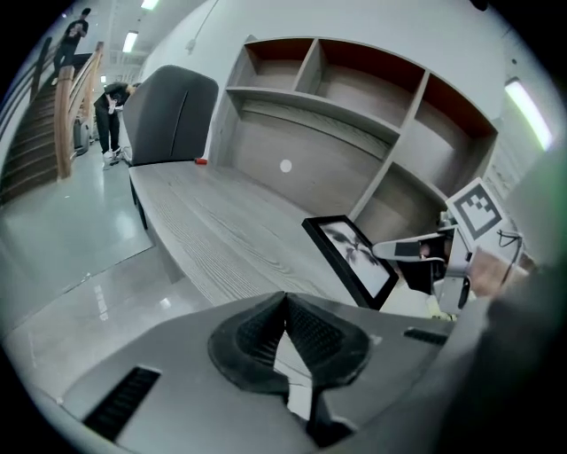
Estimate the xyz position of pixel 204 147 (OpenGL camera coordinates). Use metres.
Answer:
(-0.422, 0.433, -0.604)

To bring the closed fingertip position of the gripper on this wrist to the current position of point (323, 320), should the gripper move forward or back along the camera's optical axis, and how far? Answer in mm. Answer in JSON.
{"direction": "back", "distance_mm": 46}

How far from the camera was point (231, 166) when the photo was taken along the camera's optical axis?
0.624m

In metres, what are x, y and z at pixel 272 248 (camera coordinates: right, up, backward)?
(-0.020, -0.044, -0.268)

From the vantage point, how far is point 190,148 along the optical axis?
0.546 meters

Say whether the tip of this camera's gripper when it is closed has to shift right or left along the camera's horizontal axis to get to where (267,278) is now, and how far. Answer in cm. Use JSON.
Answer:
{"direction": "left", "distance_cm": 3.3}

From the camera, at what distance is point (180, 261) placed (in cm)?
17.2

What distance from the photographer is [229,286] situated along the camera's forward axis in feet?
0.578

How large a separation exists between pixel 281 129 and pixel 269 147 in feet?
0.279

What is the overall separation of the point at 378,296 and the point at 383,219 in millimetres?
359

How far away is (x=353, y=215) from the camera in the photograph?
327 millimetres

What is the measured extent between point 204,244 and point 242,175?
447 mm

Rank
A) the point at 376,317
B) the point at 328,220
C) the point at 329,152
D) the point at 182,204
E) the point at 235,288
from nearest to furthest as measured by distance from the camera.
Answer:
the point at 376,317 → the point at 235,288 → the point at 328,220 → the point at 182,204 → the point at 329,152

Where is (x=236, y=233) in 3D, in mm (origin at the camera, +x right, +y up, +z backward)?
(-93, -13, -269)

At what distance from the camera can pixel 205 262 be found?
0.623 feet

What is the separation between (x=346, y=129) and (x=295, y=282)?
18.06 inches

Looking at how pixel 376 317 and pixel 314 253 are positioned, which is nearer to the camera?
pixel 376 317

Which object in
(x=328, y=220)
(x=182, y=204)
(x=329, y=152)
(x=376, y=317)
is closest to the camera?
(x=376, y=317)

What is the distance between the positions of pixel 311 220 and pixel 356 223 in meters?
0.332

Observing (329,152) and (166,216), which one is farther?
(329,152)

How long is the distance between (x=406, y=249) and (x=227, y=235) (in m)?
0.299

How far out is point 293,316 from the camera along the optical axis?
0.310 ft

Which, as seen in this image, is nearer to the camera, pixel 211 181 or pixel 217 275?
pixel 217 275

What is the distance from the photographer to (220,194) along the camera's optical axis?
36.9 cm

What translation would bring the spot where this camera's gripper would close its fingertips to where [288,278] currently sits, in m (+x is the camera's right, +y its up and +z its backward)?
(0.003, -0.036, -0.113)

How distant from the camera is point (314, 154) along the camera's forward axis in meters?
0.435

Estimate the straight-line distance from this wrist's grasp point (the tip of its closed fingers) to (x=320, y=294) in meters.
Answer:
0.139
